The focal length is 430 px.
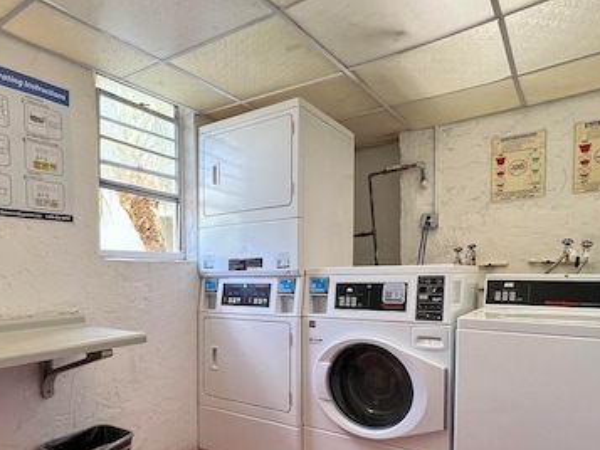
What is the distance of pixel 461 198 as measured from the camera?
11.0 ft

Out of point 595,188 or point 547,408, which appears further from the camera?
point 595,188

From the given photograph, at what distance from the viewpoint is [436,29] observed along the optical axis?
7.22 feet

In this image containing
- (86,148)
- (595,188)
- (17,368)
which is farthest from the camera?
(595,188)

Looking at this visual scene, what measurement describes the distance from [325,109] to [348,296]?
133 cm

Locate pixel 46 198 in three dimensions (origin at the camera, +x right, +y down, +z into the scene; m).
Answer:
(-1.22, -0.13, 1.88)

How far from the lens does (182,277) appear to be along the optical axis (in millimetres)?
2631

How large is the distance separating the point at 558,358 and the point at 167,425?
2.02m

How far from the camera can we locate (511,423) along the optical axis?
74.7 inches

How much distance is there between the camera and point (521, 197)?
318cm

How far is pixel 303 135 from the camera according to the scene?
257cm

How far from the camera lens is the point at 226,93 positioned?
2.66 metres

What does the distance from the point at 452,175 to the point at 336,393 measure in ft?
6.10

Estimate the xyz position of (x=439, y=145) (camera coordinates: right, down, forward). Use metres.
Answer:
(0.94, -0.53, 3.48)

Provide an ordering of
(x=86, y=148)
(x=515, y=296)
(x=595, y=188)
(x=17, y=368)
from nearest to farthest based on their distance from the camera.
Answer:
(x=17, y=368) < (x=86, y=148) < (x=515, y=296) < (x=595, y=188)

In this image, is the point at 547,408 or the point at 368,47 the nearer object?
the point at 547,408

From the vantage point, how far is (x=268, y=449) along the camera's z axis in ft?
7.79

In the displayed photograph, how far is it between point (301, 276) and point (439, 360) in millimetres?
814

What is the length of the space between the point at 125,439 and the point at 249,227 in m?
1.38

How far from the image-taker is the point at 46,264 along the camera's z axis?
1845 millimetres

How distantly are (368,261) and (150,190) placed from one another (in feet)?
6.48

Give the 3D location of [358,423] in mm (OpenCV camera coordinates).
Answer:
(295, 1061, 2216)

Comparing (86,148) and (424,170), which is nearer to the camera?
(86,148)
